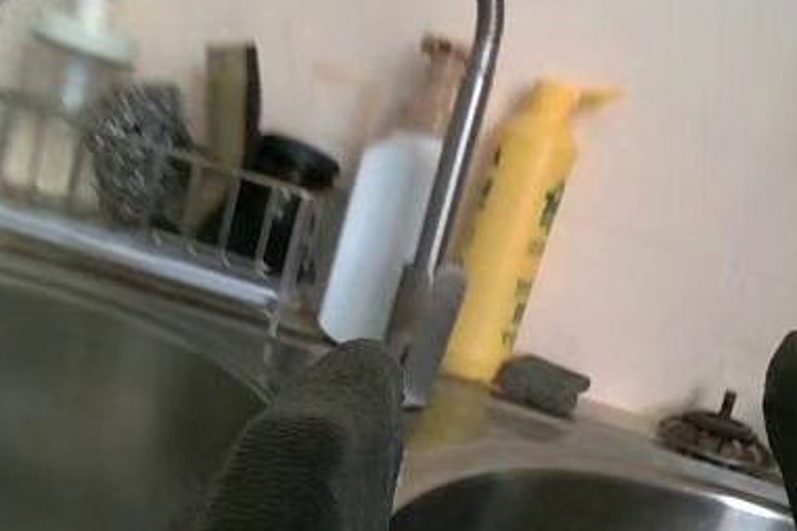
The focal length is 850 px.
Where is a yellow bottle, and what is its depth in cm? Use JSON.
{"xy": [503, 247], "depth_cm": 51.3}
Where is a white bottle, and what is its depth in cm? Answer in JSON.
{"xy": [396, 174], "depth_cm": 49.4}
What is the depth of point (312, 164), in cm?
51.5
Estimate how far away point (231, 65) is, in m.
0.466
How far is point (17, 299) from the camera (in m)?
0.461
